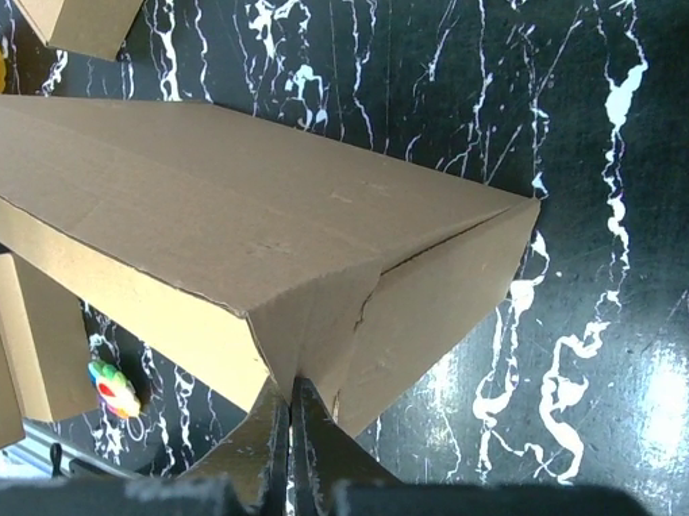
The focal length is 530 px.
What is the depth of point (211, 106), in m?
0.39
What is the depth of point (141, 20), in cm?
43.0
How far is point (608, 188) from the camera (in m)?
0.27
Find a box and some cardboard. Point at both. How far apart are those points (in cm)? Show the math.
Box: pixel (79, 19), depth ≈ 40.7 cm
Cardboard: pixel (39, 316), depth ≈ 54.5 cm
Offset in the image plane ≈ 25.0 cm
Depth offset = 54.5 - 40.7 = 13.8 cm
Total distance = √(offset in the image plane² + depth offset²) = √(25.0² + 13.8²) = 28.6 cm
